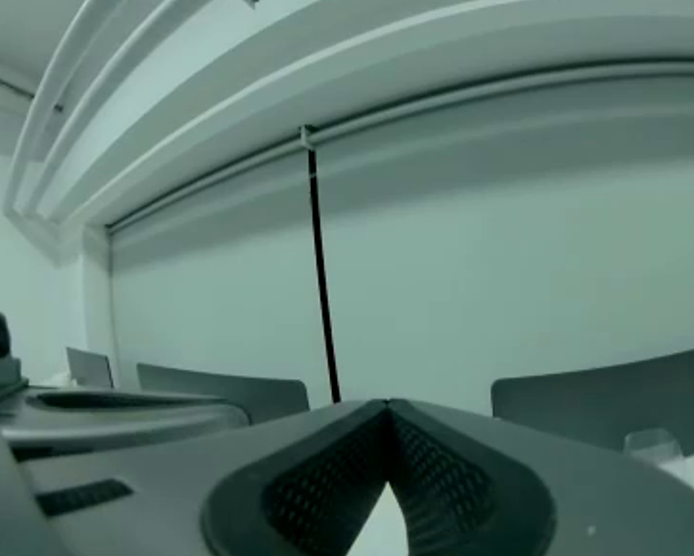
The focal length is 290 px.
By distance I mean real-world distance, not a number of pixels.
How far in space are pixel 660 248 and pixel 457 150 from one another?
0.633 m

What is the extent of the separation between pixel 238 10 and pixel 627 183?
1.347 meters

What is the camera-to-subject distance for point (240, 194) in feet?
3.757

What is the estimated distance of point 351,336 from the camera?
0.908 metres

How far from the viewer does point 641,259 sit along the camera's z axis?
1.675ft

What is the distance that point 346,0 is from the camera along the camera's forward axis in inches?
24.03

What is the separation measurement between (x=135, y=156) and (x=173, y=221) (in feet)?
1.286

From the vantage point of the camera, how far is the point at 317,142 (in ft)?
3.156

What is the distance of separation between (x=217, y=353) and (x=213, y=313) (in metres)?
0.172

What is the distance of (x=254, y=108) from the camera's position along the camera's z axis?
84.8cm

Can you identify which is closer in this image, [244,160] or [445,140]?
[445,140]

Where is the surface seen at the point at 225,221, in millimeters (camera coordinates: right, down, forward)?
(-516, -231, 1185)

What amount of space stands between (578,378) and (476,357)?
0.337 metres

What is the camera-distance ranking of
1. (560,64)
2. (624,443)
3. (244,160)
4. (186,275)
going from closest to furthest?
(624,443), (560,64), (244,160), (186,275)

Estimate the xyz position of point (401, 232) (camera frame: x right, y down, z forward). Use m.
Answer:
(0.158, -0.133, 0.827)

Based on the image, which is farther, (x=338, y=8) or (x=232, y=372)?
(x=232, y=372)

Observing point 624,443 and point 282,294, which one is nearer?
point 624,443

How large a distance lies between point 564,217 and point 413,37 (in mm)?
627

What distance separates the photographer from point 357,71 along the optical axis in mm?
686

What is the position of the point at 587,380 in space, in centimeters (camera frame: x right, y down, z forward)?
(41.1, 18.9, 38.6)

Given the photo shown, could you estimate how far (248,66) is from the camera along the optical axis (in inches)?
32.84

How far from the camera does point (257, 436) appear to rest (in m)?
0.080

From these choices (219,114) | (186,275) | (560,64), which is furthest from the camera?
(186,275)
